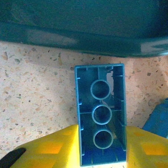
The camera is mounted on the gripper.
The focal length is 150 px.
Euclidean distance, fingertips → the dark teal tray seen at (93, 40)? Answer in a sentence.

Distance from the claw tips to the dark teal tray seen at (93, 40) is estimated at 6.7 cm.

How far forward, along the gripper's axis, is the long blue brick seen at (100, 110) from the tips of the jaws? Answer in a sentence.

The remaining forward travel before the fingers are even with the long blue brick seen at (100, 110) is 1.7 cm.

Please state the horizontal and vertical adjustment that aligns the gripper's axis with the long blue brick seen at (100, 110). Answer in a sentence.

Centering the claw on the long blue brick seen at (100, 110) means moving it 0.1 cm left and 0.5 cm up.

